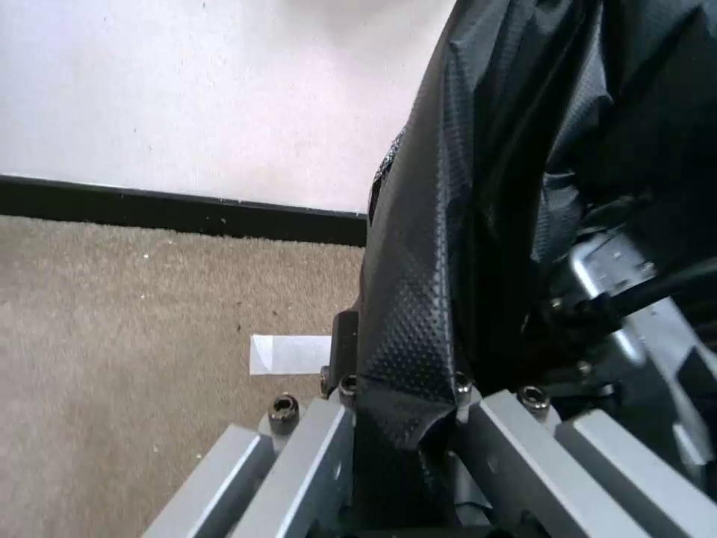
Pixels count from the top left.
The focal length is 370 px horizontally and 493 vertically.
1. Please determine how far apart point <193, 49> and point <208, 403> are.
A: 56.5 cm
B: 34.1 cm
B: 34.1 cm
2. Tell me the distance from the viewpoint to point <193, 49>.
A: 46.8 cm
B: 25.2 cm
A: 46.8 cm
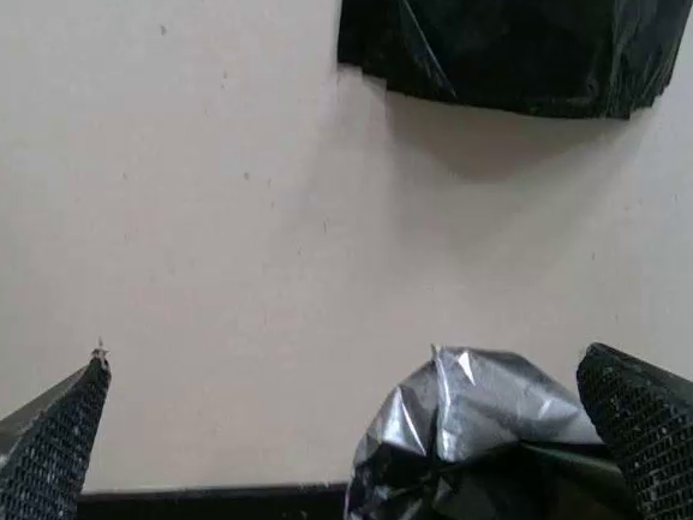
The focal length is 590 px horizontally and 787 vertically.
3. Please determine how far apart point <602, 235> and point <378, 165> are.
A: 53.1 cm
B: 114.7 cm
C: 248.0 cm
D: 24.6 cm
D: 24.6 cm
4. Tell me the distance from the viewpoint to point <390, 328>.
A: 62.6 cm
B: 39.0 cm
A: 62.6 cm
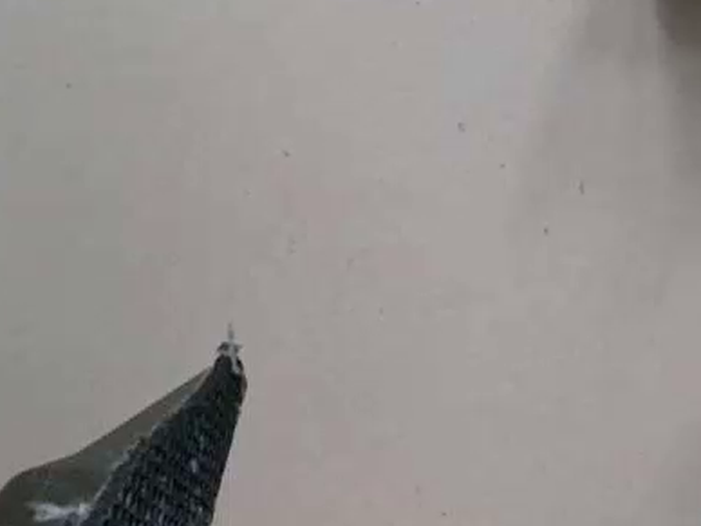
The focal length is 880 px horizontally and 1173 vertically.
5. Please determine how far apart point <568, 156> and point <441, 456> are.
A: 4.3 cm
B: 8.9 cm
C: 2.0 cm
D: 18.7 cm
D: 18.7 cm
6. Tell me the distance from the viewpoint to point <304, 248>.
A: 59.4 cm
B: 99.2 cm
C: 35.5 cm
A: 59.4 cm
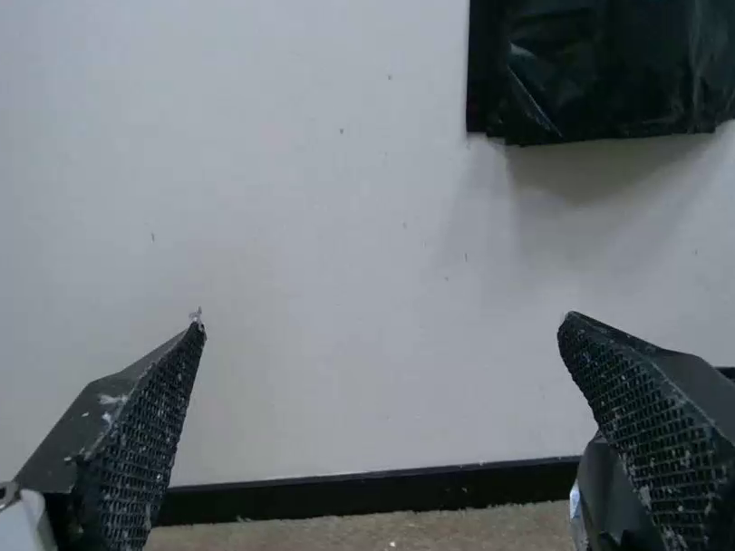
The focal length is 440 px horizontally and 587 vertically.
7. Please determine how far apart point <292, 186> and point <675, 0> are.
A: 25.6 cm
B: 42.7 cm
B: 42.7 cm
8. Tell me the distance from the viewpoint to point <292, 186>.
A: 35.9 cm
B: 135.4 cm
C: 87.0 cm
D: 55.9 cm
D: 55.9 cm
